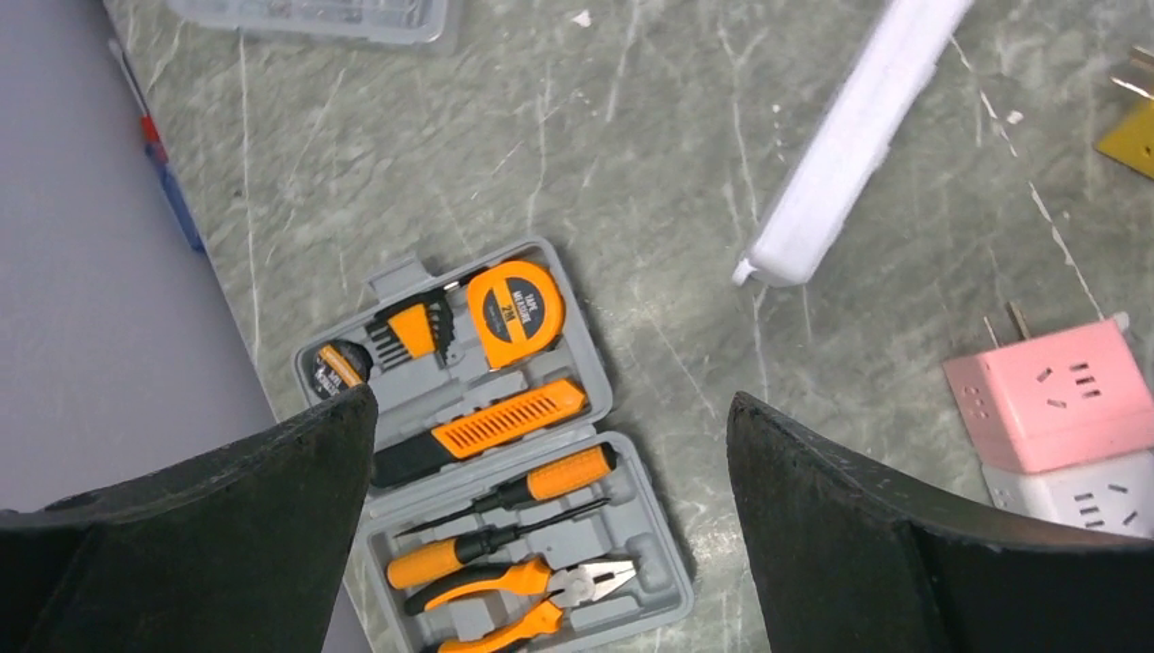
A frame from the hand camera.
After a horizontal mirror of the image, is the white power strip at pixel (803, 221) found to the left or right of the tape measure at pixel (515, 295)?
Left.
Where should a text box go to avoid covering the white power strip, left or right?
Left.
